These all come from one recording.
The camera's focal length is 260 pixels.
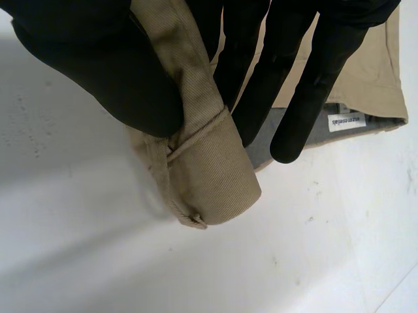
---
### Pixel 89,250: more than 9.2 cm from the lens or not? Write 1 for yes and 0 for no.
1

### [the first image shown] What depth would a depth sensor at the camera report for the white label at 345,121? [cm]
27.5

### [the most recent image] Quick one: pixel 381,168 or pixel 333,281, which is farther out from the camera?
pixel 381,168

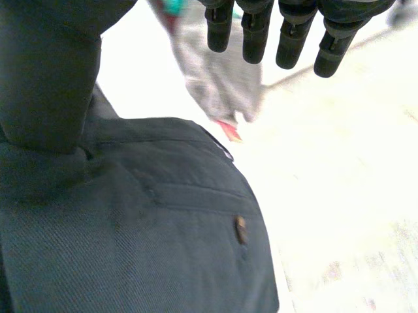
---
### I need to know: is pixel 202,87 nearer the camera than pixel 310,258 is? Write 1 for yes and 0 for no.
1

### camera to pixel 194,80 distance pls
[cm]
44.6

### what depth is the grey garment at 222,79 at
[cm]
48.8

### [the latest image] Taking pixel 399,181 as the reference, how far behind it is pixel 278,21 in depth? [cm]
17.4

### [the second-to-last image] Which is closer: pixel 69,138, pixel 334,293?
pixel 69,138

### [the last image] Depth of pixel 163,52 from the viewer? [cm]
45.3

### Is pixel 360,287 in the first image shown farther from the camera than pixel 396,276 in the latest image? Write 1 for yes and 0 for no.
0

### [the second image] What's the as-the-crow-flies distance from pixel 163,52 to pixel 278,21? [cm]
44.3

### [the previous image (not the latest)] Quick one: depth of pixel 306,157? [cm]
24.0

